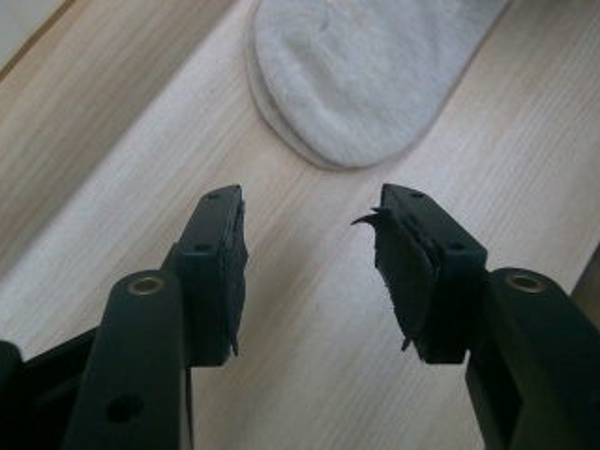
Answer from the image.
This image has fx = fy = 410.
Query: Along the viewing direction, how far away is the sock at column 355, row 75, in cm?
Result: It's 15.5 cm away.
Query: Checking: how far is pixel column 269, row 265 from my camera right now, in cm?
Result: About 14.2 cm.
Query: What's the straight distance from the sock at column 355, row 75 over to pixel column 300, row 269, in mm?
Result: The distance is about 76 mm.
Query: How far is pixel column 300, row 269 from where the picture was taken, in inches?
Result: Depth: 5.7 in.
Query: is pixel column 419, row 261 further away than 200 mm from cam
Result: no
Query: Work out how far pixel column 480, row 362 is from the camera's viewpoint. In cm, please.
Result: It's about 7.6 cm away.
